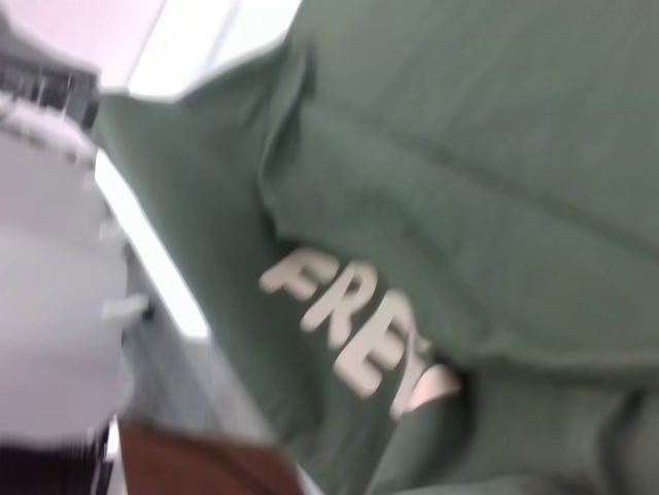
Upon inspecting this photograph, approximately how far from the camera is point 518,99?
0.330 metres

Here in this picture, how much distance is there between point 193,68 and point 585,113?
0.505 metres

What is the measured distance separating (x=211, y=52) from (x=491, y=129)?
1.399ft

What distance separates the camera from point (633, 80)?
0.938 feet

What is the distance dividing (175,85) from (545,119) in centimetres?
51.1

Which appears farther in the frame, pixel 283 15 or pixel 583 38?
pixel 283 15

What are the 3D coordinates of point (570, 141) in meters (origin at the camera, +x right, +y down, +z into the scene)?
(0.112, -0.051, 0.298)

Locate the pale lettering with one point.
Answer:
[358, 370]

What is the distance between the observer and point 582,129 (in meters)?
0.296

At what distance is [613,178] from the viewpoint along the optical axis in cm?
27.6

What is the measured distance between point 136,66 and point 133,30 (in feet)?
0.145

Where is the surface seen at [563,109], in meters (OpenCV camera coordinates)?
(0.111, -0.068, 0.307)

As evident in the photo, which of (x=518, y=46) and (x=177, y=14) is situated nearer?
(x=518, y=46)

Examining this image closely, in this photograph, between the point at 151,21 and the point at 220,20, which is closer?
the point at 220,20

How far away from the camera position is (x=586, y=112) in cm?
29.7

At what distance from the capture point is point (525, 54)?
0.336 meters

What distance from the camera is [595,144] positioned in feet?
0.945

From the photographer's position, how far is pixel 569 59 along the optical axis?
315mm
